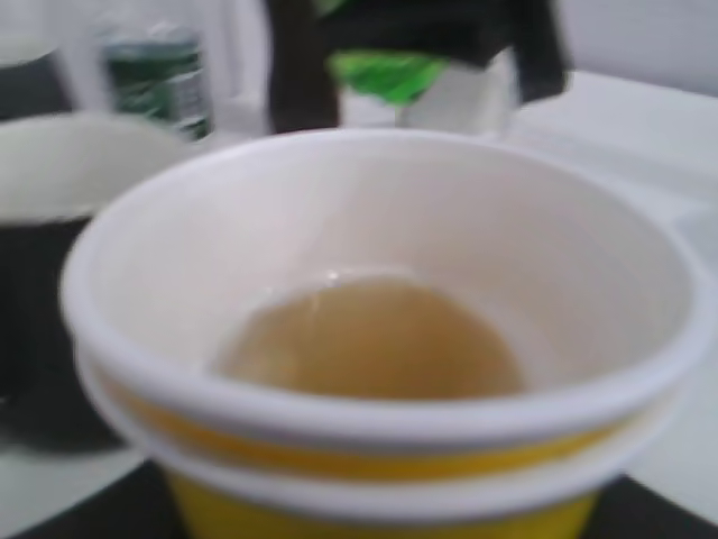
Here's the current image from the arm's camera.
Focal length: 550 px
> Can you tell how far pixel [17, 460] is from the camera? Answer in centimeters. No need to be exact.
Maybe 17 cm.
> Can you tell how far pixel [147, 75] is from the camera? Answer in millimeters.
Maybe 322 mm.
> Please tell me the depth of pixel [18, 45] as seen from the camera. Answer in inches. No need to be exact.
12 in from the camera.
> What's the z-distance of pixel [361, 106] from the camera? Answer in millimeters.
Roughly 506 mm.
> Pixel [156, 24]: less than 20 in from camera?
yes
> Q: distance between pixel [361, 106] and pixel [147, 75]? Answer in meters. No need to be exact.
roughly 0.22 m
